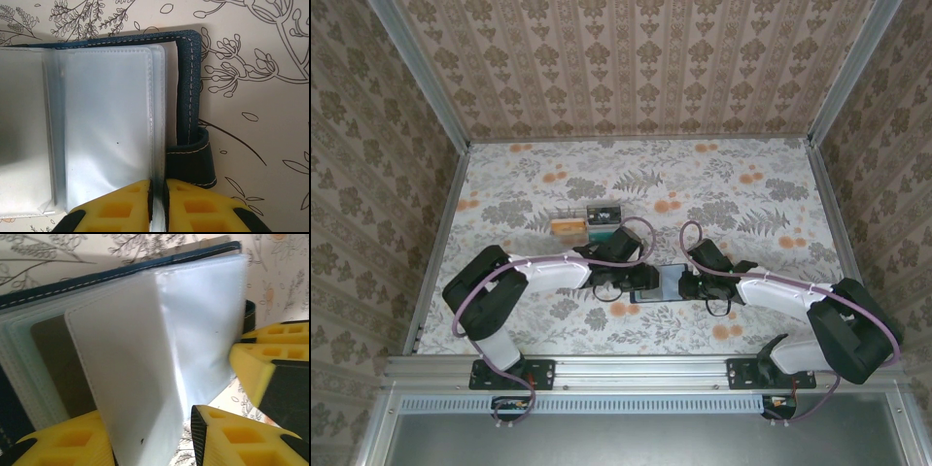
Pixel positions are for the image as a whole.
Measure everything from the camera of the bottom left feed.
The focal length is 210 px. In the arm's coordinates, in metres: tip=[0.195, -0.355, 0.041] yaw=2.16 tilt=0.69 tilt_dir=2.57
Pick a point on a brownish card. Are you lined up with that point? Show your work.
Brownish card: pixel (48, 346)
Spot straight below the gripper: (153, 410)
Error right in the image ≈ -0.038 m
Error up in the image ≈ 0.035 m
Image right, in the arm's axes = (cos(yaw), sin(yaw)) = (cos(2.16), sin(2.16)) = (-0.556, 0.831)
Image up, in the arm's axes = (-sin(yaw), cos(yaw)) = (-0.831, -0.556)
Move = error right × image right + error up × image up = -0.038 × (-0.556, 0.831) + 0.035 × (-0.831, -0.556) = (-0.008, -0.051) m
Goal = tip + move = (0.195, -0.355) + (-0.008, -0.051) = (0.187, -0.406) m
Length of the move = √((-0.008)² + (-0.051)²) = 0.052 m
Lined up (within 0.02 m)? 0.052 ≥ 0.02, so no
